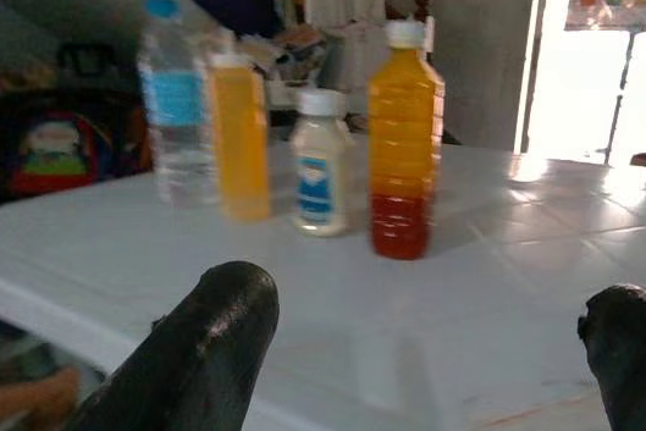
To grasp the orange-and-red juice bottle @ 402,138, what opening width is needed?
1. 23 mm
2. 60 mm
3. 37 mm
2
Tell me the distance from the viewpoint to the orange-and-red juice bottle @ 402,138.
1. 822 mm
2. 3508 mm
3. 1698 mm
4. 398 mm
4
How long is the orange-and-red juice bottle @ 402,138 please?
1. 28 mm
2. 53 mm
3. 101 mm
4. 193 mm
4
